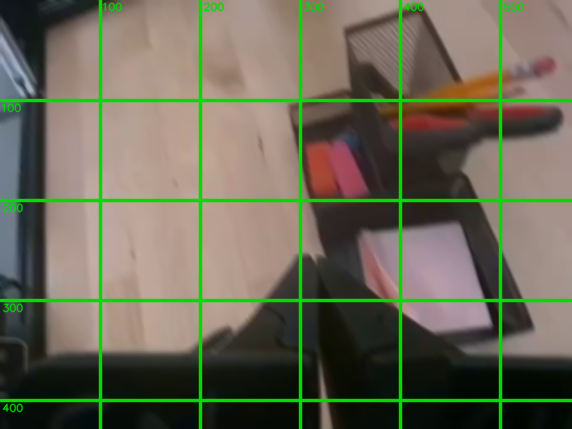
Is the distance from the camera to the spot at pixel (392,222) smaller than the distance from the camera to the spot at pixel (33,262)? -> Yes
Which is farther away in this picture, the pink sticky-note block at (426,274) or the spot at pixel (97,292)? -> spot at pixel (97,292)
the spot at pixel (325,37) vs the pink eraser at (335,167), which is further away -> spot at pixel (325,37)
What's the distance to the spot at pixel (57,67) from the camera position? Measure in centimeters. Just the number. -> 45.6
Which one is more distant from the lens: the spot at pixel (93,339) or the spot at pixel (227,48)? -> spot at pixel (227,48)
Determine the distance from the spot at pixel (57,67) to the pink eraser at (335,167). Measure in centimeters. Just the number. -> 37.0
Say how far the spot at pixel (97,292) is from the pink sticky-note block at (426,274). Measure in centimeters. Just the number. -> 27.2
